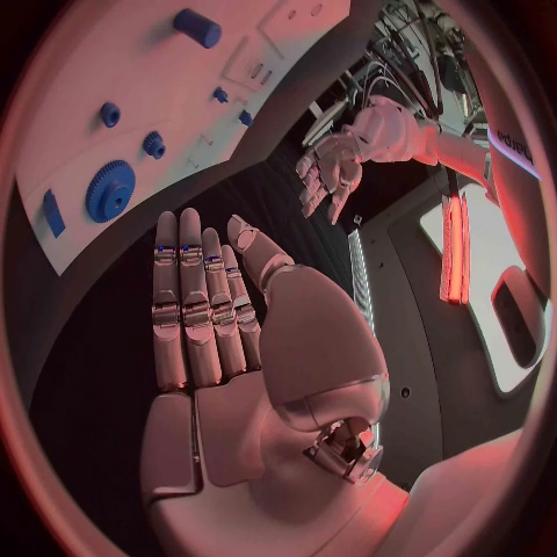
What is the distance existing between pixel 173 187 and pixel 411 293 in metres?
2.082

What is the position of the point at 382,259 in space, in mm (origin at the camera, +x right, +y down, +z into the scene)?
(1572, -223, 1949)

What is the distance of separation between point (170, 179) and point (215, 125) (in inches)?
4.15

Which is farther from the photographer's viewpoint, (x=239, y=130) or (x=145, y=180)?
(x=239, y=130)

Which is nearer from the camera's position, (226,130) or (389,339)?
(226,130)

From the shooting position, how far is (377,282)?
1.813 meters

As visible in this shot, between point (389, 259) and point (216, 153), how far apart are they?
7.683ft

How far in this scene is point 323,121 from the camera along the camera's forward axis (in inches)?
46.66

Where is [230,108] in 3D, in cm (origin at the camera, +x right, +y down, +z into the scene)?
(-7.3, -22.8, 19.6)

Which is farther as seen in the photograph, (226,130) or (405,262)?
(405,262)

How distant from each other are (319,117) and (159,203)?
1.630 metres

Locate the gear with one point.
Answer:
(110, 192)

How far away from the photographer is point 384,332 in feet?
4.576

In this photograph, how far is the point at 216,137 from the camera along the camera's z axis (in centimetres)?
23.7

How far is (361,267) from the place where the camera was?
7.163ft

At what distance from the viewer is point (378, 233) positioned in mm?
2279

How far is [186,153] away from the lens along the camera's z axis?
199mm

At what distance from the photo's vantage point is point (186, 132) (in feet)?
0.532
